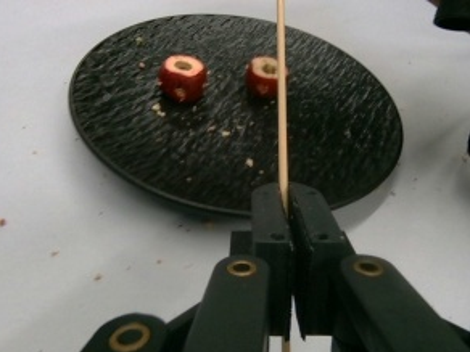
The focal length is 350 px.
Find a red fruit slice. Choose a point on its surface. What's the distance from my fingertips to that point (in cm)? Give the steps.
Where the fingertips would meet: at (278, 213), depth ≈ 11.2 cm
Red fruit slice: at (182, 71), depth ≈ 21.5 cm
Forward = object depth - fingertip depth = 21.5 - 11.2 = 10.3 cm
Right of the fingertips ≈ -4.9 cm
Down from the fingertips ≈ -8.1 cm
Straight-line distance = √(forward² + right² + down²) = √(10.3² + (-4.9)² + (-8.1)²) = 14.0 cm
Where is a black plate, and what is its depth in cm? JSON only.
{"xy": [182, 153], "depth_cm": 19.3}
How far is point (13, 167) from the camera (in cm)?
18.5
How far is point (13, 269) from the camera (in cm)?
15.0
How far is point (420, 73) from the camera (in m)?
0.32
